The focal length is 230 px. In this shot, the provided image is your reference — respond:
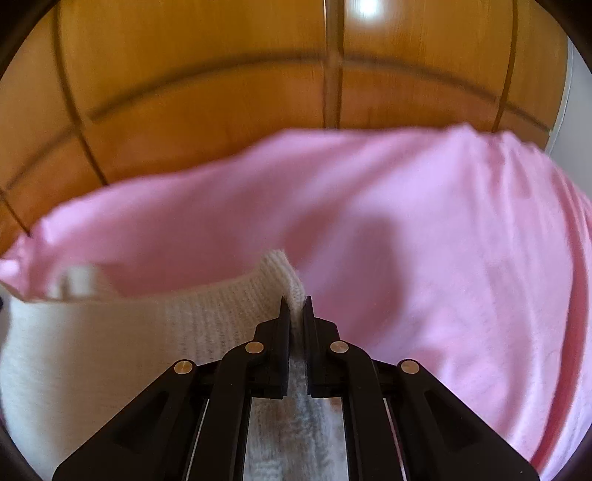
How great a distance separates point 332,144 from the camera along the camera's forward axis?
26.9 centimetres

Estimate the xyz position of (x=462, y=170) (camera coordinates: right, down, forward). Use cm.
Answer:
(22.5, -10.5, 24.0)

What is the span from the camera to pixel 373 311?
0.158 meters

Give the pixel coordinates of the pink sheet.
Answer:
[444, 259]

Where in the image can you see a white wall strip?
(562, 110)

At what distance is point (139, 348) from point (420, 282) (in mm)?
218

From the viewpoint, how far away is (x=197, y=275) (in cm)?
17.6

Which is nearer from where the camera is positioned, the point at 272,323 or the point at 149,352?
the point at 272,323

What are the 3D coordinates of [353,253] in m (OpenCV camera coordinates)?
(0.046, 0.005, 0.185)

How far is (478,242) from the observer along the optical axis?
7.60 inches

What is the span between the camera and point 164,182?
0.900 ft

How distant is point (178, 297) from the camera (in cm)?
14.5

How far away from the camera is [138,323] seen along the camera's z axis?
12.6 centimetres

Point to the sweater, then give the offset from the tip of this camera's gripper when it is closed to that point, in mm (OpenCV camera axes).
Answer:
(111, 333), offset (-137, 27, -11)

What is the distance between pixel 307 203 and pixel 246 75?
0.640ft

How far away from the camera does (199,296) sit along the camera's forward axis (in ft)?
0.480

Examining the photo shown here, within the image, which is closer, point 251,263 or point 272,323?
point 272,323

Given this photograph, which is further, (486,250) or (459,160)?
(459,160)

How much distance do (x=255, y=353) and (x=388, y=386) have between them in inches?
1.82

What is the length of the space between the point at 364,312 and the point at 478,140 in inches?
14.70
